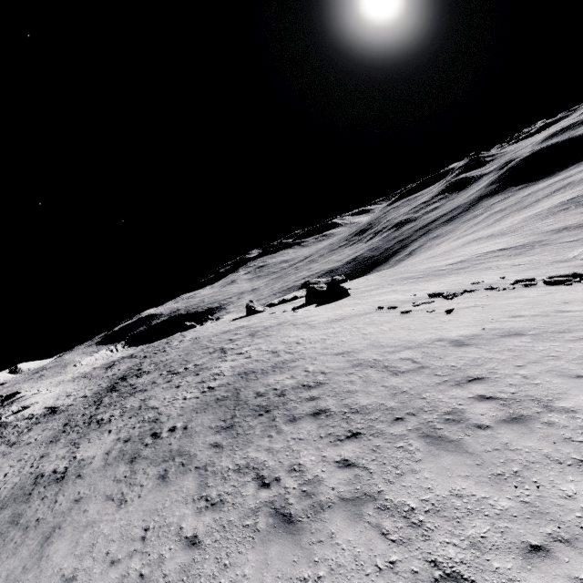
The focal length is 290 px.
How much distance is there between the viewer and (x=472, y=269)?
34844 millimetres

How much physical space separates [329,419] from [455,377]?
429 centimetres

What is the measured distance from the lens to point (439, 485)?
5.87m

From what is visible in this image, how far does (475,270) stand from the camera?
3366 centimetres

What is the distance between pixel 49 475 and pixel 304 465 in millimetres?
16164

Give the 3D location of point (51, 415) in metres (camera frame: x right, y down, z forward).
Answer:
(-26.45, 13.70, 32.12)

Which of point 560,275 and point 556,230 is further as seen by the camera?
point 556,230

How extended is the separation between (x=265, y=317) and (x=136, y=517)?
28.6 metres

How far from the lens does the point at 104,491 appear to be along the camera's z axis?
37.0ft

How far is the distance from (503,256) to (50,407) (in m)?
60.0

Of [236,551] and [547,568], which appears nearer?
[547,568]

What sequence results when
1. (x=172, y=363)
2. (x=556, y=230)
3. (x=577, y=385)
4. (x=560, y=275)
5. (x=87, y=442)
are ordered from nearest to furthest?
(x=577, y=385) < (x=87, y=442) < (x=560, y=275) < (x=172, y=363) < (x=556, y=230)

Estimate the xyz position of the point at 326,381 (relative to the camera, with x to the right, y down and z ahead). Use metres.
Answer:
(1.51, 3.86, 12.54)

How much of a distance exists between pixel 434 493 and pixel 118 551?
8230mm

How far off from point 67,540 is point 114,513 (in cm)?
143

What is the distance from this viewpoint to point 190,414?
15.1 metres

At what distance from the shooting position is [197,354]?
2845 centimetres

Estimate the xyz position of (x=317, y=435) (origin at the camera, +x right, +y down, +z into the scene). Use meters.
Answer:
(0.81, 4.51, 9.10)

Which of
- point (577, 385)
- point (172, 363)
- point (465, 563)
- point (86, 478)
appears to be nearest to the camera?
point (465, 563)

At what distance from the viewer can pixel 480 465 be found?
597 cm

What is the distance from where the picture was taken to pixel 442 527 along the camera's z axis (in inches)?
200

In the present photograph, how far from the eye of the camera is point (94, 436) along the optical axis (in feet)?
61.0
